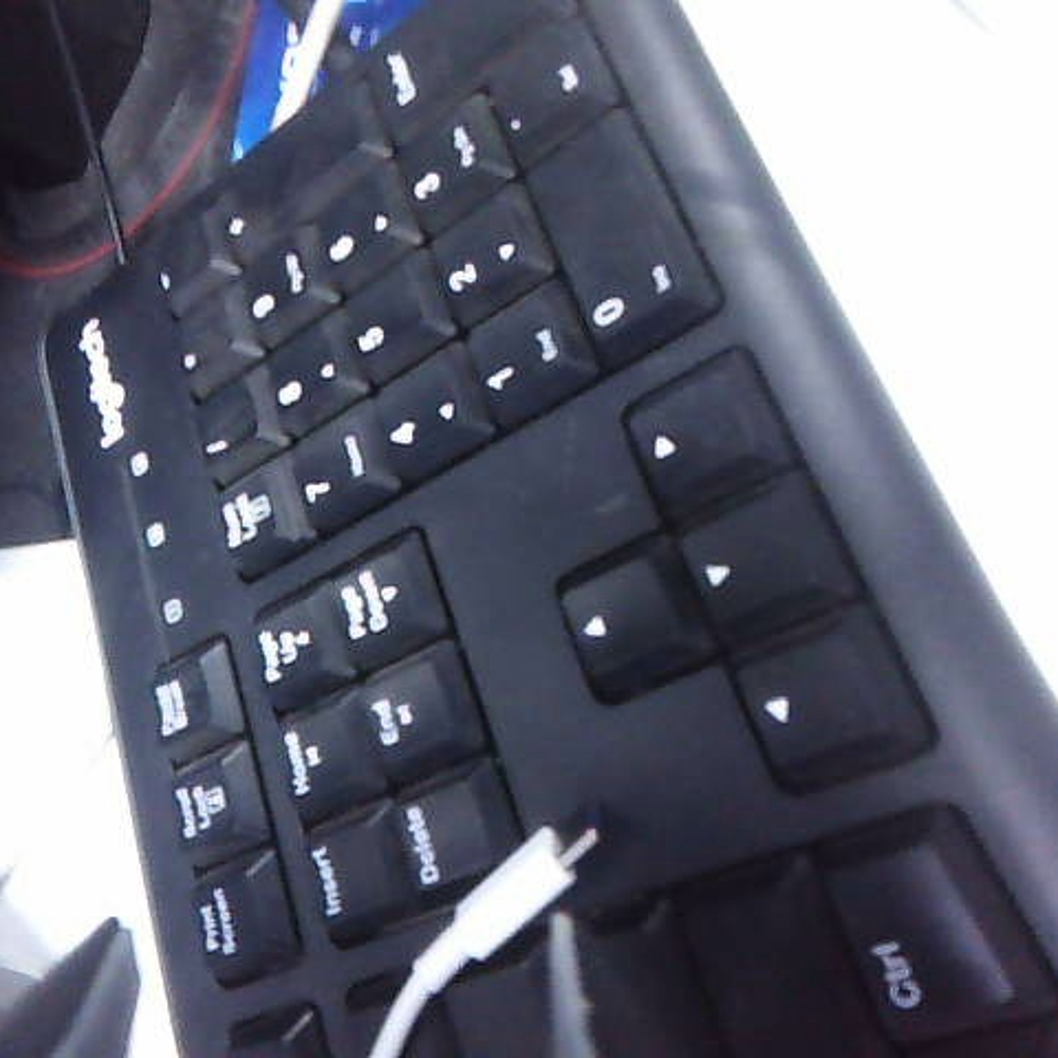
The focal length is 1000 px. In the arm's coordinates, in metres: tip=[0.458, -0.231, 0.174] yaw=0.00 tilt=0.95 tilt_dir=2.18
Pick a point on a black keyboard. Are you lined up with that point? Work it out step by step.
Black keyboard: at (503, 501)
Where the gripper would land if lowered vertically: (565, 895)
Gap right in the picture: about -0.012 m
Gap up in the picture: about 0.053 m
Picture right, in the arm's axes = (cos(yaw), sin(yaw)) = (cos(0.00), sin(0.00)) = (1.000, 0.000)
Picture up, in the arm's axes = (-sin(yaw), cos(yaw)) = (0.000, 1.000)
Move = gap right * picture right + gap up * picture up = -0.012 * (1.000, 0.000) + 0.053 * (0.000, 1.000) = (-0.012, 0.053) m
Target = tip + move = (0.458, -0.231) + (-0.012, 0.053) = (0.446, -0.178) m
Distance to move = sqrt((-0.012)^2 + 0.053^2) = 0.054 m
Lined up (within 0.02 m)? 0.054 >= 0.02, so no
